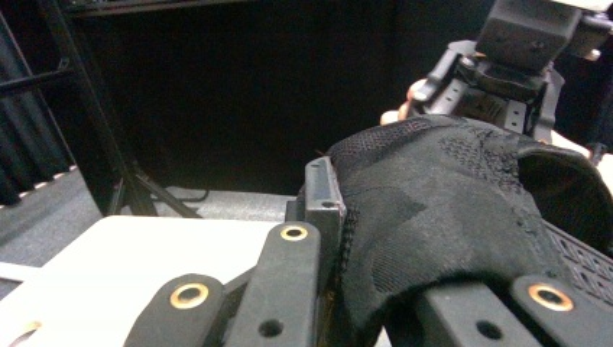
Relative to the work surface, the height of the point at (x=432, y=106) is 26.1 cm.
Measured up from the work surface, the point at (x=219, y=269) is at 0.0 cm.
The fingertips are 26.2 cm off the work surface.
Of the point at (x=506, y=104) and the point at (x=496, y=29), the point at (x=506, y=104) is lower.
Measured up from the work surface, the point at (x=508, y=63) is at 28.1 cm.
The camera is 32.2 cm above the work surface.
